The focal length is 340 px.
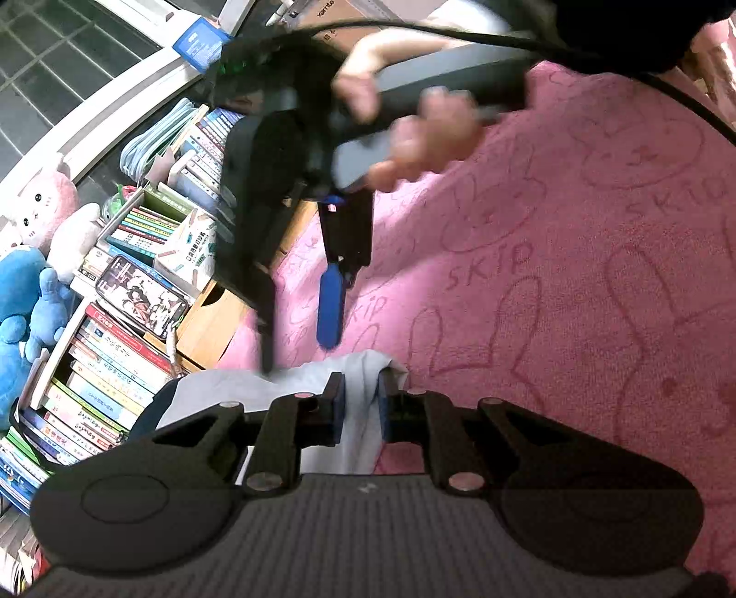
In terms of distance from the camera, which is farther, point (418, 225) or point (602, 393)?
point (418, 225)

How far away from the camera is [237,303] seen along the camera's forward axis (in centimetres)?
51.3

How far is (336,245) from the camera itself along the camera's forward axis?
9.82 inches

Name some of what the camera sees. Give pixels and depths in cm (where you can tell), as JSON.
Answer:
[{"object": "phone", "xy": [143, 295], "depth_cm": 46.1}, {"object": "pink blanket", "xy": [575, 276], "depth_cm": 12.0}, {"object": "wooden drawer box", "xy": [212, 322], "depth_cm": 48.4}, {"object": "light grey garment", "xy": [294, 387]}]

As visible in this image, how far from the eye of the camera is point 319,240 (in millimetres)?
468

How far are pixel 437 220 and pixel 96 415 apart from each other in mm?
533

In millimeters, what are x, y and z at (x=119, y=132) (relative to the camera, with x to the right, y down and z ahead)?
(-581, -388, 578)

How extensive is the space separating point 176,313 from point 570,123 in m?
0.546

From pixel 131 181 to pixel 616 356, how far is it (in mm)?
854

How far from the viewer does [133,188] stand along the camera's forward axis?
1.802 ft

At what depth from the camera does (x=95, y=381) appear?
15.48 inches

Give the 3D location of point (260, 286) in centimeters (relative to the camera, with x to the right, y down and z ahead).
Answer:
(-6.0, -0.6, 18.7)

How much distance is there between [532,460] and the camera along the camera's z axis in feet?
0.199

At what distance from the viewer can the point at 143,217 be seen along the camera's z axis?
1.668 feet

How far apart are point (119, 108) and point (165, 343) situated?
616 millimetres

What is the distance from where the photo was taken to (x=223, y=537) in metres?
0.043

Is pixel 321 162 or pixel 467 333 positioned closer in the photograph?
pixel 467 333
